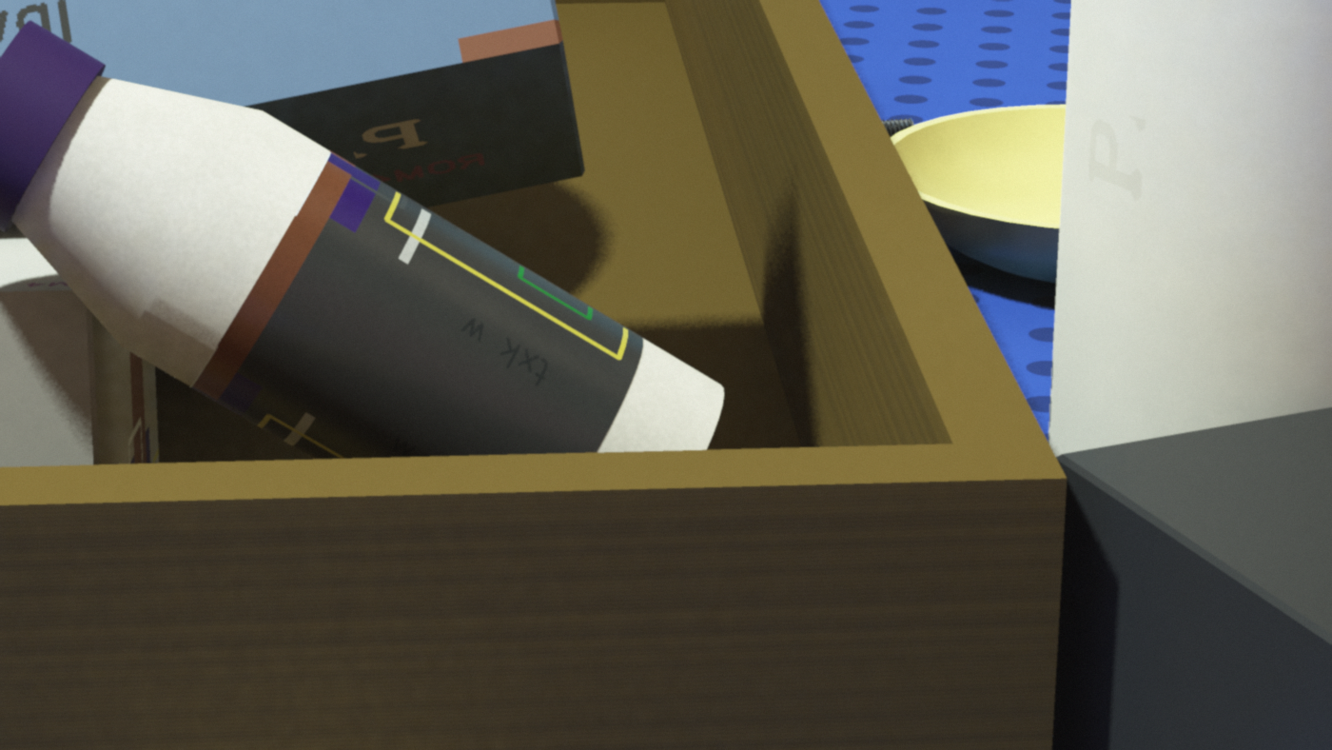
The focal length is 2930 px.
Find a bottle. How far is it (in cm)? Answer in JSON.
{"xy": [313, 282], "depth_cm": 43.6}
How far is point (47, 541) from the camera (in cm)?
40.0
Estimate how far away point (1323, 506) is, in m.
0.409
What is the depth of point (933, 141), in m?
0.762
